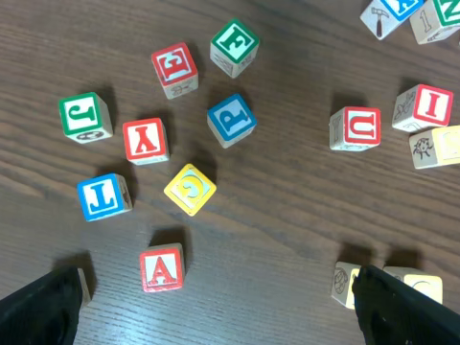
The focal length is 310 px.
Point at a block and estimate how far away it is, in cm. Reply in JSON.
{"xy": [235, 42], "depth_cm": 25.2}
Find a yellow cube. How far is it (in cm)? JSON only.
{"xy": [441, 148], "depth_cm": 24.8}
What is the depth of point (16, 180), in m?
0.265
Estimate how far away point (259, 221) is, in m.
0.268
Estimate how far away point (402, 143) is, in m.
0.279
